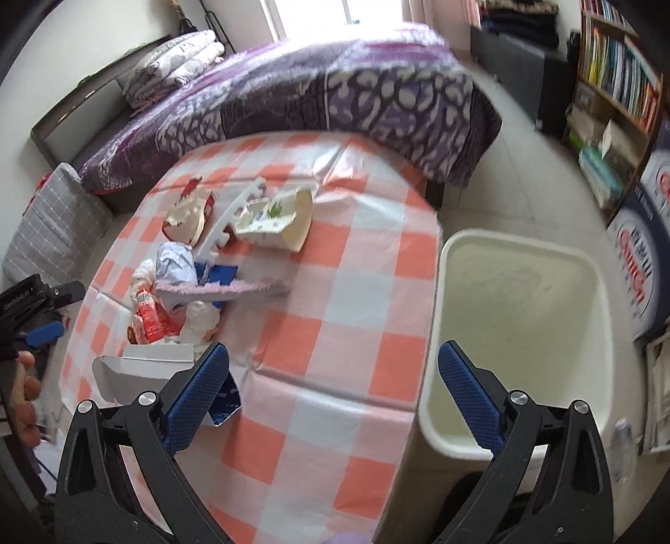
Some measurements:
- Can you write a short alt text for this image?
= Two grippers with blue pads reach toward a checked tablecloth with a pile of rubbish and an empty bin beside it, in a bedroom.
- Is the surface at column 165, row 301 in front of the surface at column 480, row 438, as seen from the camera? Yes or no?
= no
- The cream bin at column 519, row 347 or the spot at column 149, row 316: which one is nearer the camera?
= spot at column 149, row 316
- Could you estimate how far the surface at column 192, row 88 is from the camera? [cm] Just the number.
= 84.7
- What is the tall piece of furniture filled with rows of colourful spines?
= It is a bookshelf holding books.
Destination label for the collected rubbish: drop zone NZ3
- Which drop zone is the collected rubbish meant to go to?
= The collected rubbish should go to drop zone NZ3.
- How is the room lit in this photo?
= Bright daylight from a window
